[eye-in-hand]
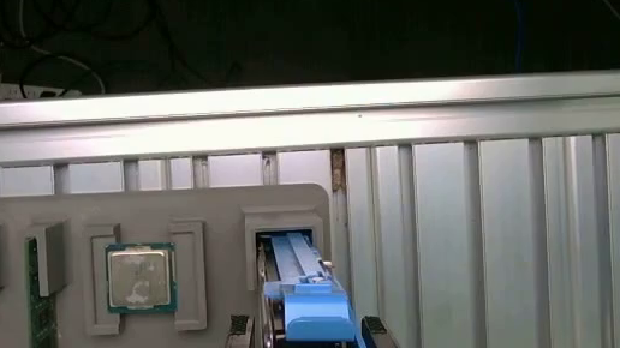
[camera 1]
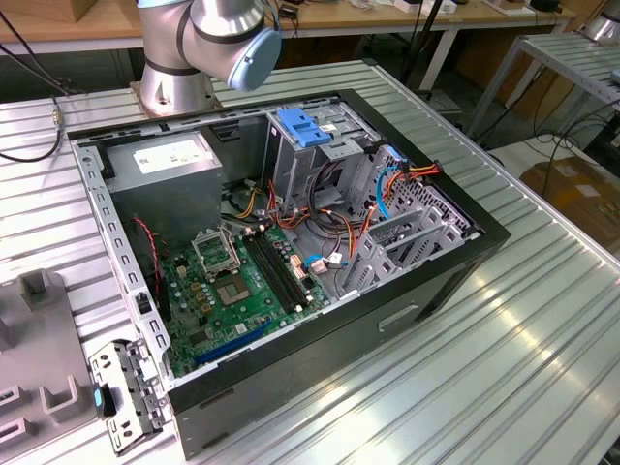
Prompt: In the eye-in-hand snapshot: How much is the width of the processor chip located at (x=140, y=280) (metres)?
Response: 0.036

